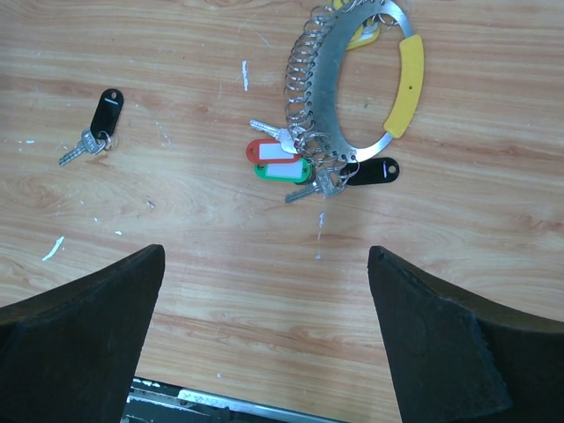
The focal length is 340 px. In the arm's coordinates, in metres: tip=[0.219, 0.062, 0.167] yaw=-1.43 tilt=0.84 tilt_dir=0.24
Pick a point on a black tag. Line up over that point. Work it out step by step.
Black tag: pixel (104, 121)
Going straight down, the gripper lands at: (291, 226)
Offset right in the image ~ -0.175 m
Offset up in the image ~ 0.096 m
Image right, in the arm's axes = (cos(yaw), sin(yaw)) = (cos(-1.43), sin(-1.43)) = (0.140, -0.990)
Image up, in the arm's axes = (-sin(yaw), cos(yaw)) = (0.990, 0.140)
Move = offset right * image right + offset up * image up = -0.175 * (0.140, -0.990) + 0.096 * (0.990, 0.140) = (0.071, 0.187) m
Target = tip + move = (0.219, 0.062) + (0.071, 0.187) = (0.290, 0.249) m
Distance to move = sqrt(0.071**2 + 0.187**2) = 0.200 m
Already lined up (within 0.02 m)? 0.200 >= 0.02, so no
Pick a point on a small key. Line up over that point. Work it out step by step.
Small key: pixel (89, 144)
Going straight down, the gripper lands at: (291, 226)
Offset right in the image ~ -0.192 m
Offset up in the image ~ 0.074 m
Image right, in the arm's axes = (cos(yaw), sin(yaw)) = (cos(-1.43), sin(-1.43)) = (0.140, -0.990)
Image up, in the arm's axes = (-sin(yaw), cos(yaw)) = (0.990, 0.140)
Move = offset right * image right + offset up * image up = -0.192 * (0.140, -0.990) + 0.074 * (0.990, 0.140) = (0.046, 0.200) m
Target = tip + move = (0.219, 0.062) + (0.046, 0.200) = (0.265, 0.262) m
Distance to move = sqrt(0.046**2 + 0.200**2) = 0.205 m
Already lined up (within 0.02 m)? 0.205 >= 0.02, so no
